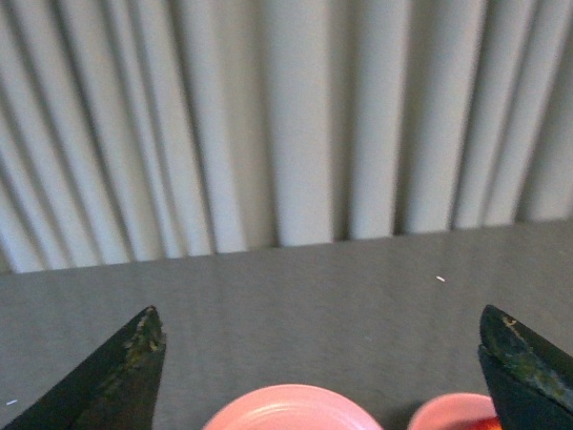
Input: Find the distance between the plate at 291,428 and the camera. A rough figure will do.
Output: 43cm
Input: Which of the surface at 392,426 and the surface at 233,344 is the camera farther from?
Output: the surface at 233,344
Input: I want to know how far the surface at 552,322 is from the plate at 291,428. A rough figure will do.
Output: 39cm
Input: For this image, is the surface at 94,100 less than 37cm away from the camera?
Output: no
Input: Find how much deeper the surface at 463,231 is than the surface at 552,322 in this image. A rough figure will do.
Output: 20cm
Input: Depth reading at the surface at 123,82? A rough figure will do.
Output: 56cm
